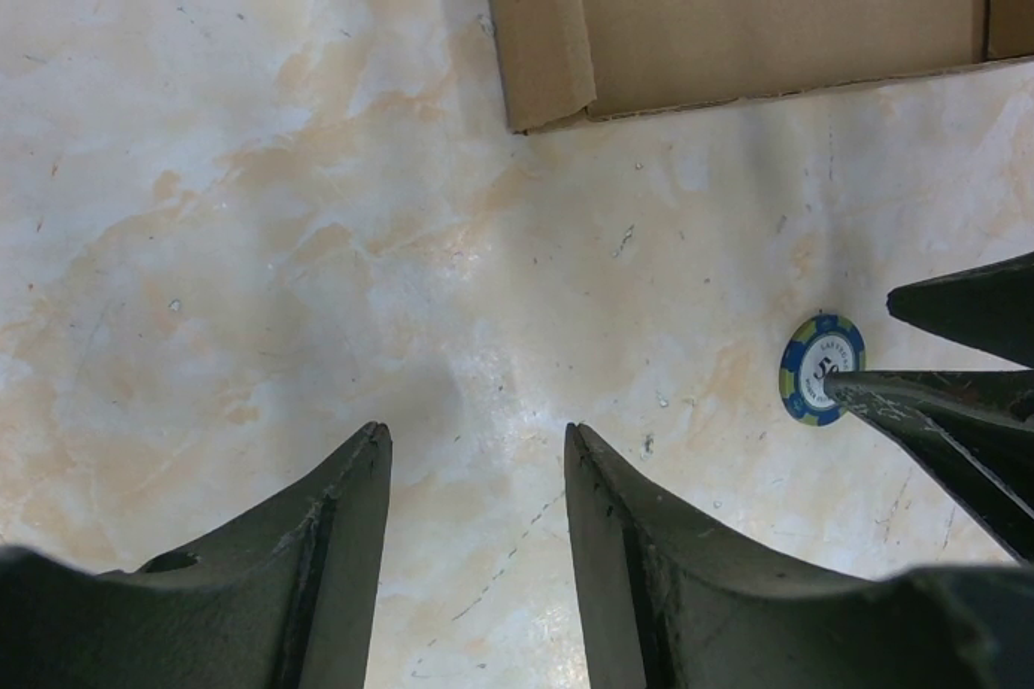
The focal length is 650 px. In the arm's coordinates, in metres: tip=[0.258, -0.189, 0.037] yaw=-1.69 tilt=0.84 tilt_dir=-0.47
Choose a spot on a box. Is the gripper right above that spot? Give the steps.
Box: at (700, 41)
Where the gripper would land: (440, 420)
Gap right in the image ≈ 0.077 m
Gap up in the image ≈ 0.107 m
Image right, in the arm's axes = (cos(yaw), sin(yaw)) = (cos(-1.69), sin(-1.69)) = (-0.119, -0.993)
Image up, in the arm's axes = (-sin(yaw), cos(yaw)) = (0.993, -0.119)
Move = gap right × image right + gap up × image up = 0.077 × (-0.119, -0.993) + 0.107 × (0.993, -0.119) = (0.097, -0.089) m
Goal = tip + move = (0.258, -0.189) + (0.097, -0.089) = (0.355, -0.278) m
Length of the move = √(0.097² + (-0.089)²) = 0.132 m
Lined up (within 0.02 m)? 0.132 ≥ 0.02, so no
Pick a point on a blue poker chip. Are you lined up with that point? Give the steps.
Blue poker chip: at (827, 343)
Where the gripper would land: (440, 420)
Gap right in the image ≈ 0.142 m
Gap up in the image ≈ 0.017 m
Image right, in the arm's axes = (cos(yaw), sin(yaw)) = (cos(-1.69), sin(-1.69)) = (-0.119, -0.993)
Image up, in the arm's axes = (-sin(yaw), cos(yaw)) = (0.993, -0.119)
Move = gap right × image right + gap up × image up = 0.142 × (-0.119, -0.993) + 0.017 × (0.993, -0.119) = (0.000, -0.143) m
Goal = tip + move = (0.258, -0.189) + (0.000, -0.143) = (0.258, -0.332) m
Length of the move = √(0.000² + (-0.143)²) = 0.143 m
Lined up (within 0.02 m)? 0.143 ≥ 0.02, so no
